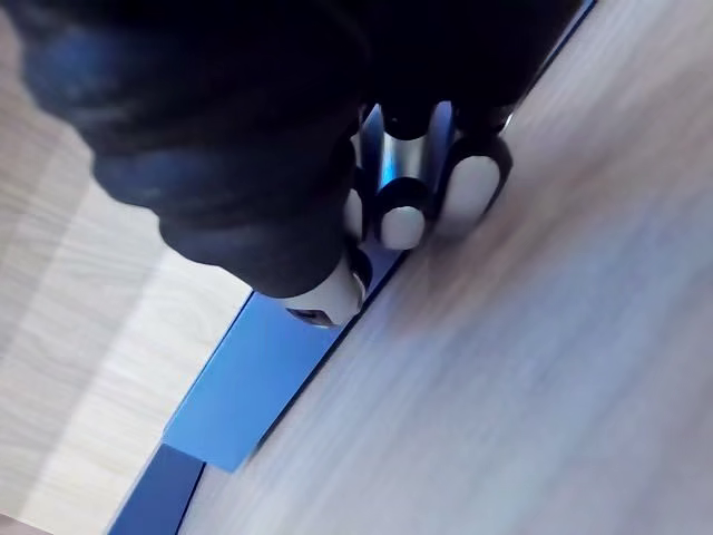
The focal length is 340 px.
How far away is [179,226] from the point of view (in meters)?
0.068

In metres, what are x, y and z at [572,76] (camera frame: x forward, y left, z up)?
(0.112, -0.077, 0.069)

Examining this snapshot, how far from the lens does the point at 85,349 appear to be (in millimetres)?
366

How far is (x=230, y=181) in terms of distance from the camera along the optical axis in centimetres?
5.3

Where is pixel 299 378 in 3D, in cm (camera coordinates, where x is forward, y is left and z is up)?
(16.4, 2.3, -4.8)

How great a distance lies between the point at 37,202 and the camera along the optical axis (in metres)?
0.319

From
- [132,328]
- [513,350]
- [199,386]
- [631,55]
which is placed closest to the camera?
[513,350]

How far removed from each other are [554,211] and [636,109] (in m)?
0.028

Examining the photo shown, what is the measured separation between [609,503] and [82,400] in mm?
491

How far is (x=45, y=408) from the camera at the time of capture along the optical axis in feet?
1.225

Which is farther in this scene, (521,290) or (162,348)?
(162,348)

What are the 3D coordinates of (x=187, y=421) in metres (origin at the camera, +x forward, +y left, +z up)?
(0.164, 0.078, -0.069)

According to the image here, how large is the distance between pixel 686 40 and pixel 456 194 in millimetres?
63

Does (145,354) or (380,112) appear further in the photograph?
(145,354)

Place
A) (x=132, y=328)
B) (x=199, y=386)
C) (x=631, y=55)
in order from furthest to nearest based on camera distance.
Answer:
(x=132, y=328) → (x=199, y=386) → (x=631, y=55)

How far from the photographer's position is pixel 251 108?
1.91 inches

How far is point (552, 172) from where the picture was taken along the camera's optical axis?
0.089 metres

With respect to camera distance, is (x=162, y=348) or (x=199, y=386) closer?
(x=199, y=386)

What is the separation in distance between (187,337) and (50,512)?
294 millimetres

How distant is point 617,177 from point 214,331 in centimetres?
38.7

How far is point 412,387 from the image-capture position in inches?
3.37

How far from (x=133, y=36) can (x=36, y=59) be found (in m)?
0.017

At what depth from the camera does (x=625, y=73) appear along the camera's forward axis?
86mm
